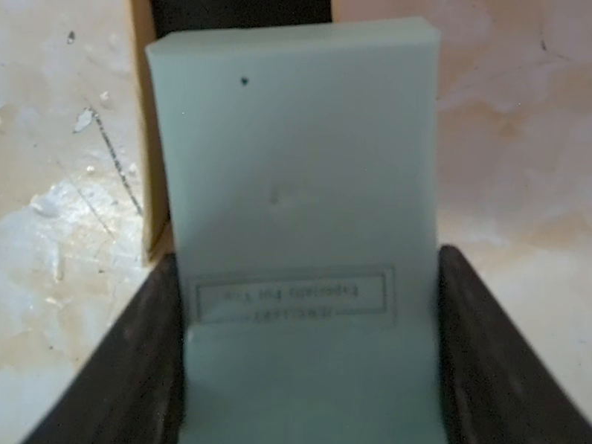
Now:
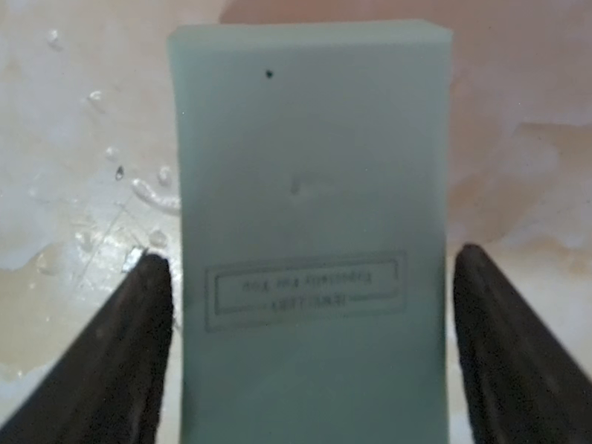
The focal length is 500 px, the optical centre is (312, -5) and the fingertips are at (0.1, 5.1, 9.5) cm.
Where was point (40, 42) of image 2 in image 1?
out of view
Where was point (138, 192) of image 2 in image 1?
[90, 57]
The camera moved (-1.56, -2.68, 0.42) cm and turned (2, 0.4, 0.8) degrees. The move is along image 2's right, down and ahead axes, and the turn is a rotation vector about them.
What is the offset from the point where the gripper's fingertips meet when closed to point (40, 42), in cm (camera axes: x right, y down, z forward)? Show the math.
Same point in image 1: out of view, so can't triangulate
Depth by eye ≈ 13.0 cm
Right of the camera = (x - centre x) · depth / focal length = (40 - 312) · 13.0 / 500 = -7.1 cm
Down from the camera = (y - centre y) · depth / focal length = (42 - (-5)) · 13.0 / 500 = 1.2 cm
From the fingertips = (right, down, depth) - fingertips = (-7.1, 1.2, 13.0) - (0.1, 5.1, 9.5) = (-7.2, -3.9, 3.5) cm
Is that point where the fingertips would close? no
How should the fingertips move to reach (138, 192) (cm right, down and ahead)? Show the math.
Same point in image 1: (90, 57)
Lens distortion: small, but non-square pixels can throw off triangulation
Depth by eye ≈ 12.9 cm
Right of the camera ≈ -4.5 cm
Down from the camera ≈ 4.7 cm
From the fingertips = (right, down, depth) - fingertips = (-4.5, 4.7, 12.9) - (0.1, 5.1, 9.5) = (-4.6, -0.4, 3.4) cm
Is that point where the fingertips would close? no
